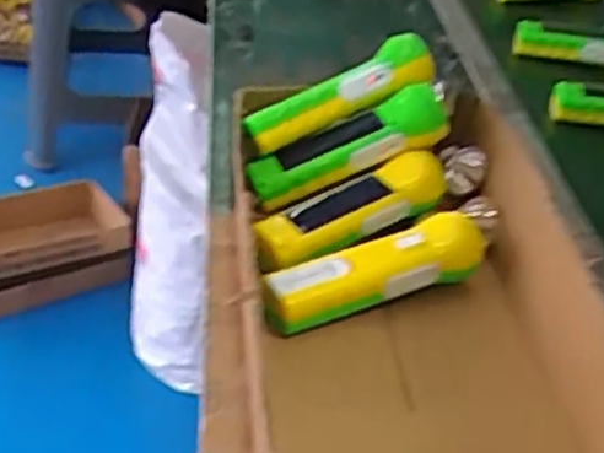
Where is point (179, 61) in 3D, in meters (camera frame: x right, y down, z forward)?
(-0.176, -0.238, 1.205)

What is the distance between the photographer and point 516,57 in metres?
1.052

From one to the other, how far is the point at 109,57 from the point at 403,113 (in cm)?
147.1

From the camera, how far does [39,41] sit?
5.690 feet

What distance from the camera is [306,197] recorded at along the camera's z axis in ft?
2.143

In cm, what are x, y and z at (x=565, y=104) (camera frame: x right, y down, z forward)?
(27.9, -12.9, 88.1)

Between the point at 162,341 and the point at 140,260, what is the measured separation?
14.0cm

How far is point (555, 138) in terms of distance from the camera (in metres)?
0.966

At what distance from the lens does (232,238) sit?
0.632m

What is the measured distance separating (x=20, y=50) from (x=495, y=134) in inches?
65.04

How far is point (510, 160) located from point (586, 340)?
180 mm

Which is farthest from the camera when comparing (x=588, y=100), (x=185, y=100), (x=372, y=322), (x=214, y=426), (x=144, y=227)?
(x=144, y=227)

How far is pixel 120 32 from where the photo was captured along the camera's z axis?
206.6 cm

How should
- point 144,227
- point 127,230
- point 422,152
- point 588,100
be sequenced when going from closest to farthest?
1. point 422,152
2. point 588,100
3. point 144,227
4. point 127,230

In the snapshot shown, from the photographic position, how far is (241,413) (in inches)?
20.27

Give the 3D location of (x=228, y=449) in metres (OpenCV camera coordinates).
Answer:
(-0.044, 0.134, 0.500)

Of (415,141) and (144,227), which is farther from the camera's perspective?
(144,227)

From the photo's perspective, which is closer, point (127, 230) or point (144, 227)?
point (144, 227)

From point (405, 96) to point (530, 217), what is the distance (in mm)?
143

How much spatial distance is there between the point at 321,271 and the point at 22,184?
1.379 m

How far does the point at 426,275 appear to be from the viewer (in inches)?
22.86

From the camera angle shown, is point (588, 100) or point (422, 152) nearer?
point (422, 152)

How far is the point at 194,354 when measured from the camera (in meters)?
1.374
